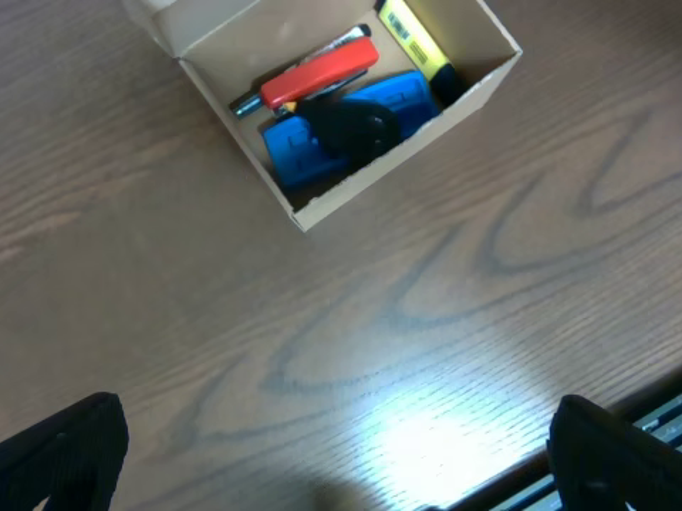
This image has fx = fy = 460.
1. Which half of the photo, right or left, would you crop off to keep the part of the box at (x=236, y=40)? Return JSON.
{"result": "right"}
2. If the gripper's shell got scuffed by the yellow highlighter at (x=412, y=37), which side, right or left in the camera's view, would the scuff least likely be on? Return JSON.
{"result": "left"}
